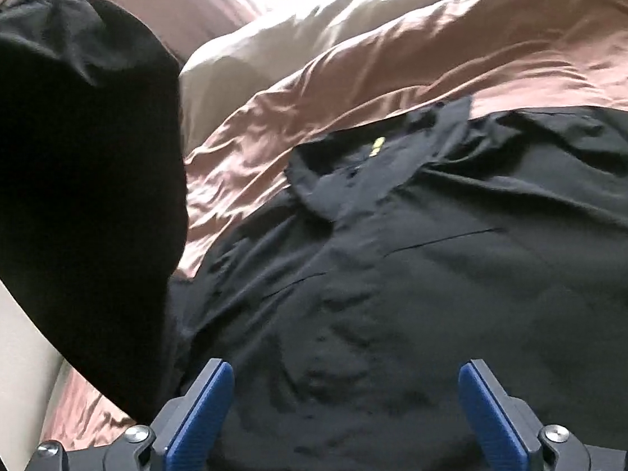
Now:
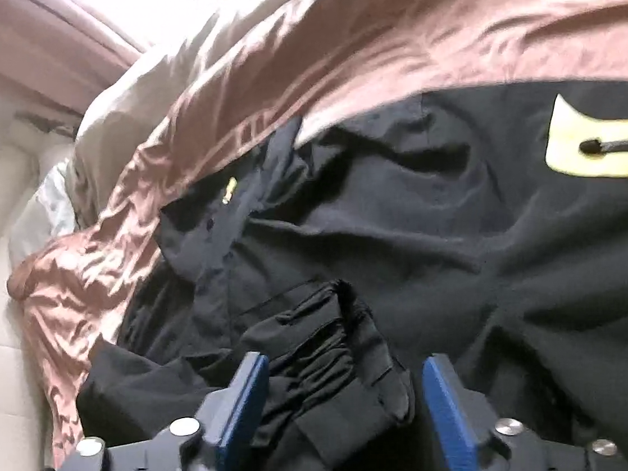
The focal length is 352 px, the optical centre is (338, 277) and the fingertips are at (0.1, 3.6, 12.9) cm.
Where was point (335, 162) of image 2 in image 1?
[514, 141]
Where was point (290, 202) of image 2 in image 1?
[472, 163]
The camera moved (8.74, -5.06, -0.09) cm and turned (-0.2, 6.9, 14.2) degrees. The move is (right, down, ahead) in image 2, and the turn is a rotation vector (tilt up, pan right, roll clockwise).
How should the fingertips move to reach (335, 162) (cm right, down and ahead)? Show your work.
In image 1: (514, 141)
Lens distortion: too large to triangulate
Estimated depth: about 29.0 cm
Right of the camera: about -0.3 cm
Down from the camera: about -9.8 cm
From the fingertips = (right, down, depth) - fingertips = (-0.3, -9.8, 29.0) - (0.1, 3.6, 12.9) = (-0.4, -13.4, 16.1) cm
Is that point where the fingertips would close? no
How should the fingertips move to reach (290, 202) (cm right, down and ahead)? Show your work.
In image 1: (472, 163)
Lens distortion: too large to triangulate
Estimated depth: about 29.1 cm
Right of the camera: about -4.1 cm
Down from the camera: about -6.3 cm
From the fingertips = (right, down, depth) - fingertips = (-4.1, -6.3, 29.1) - (0.1, 3.6, 12.9) = (-4.2, -9.9, 16.2) cm
Is that point where the fingertips would close? no
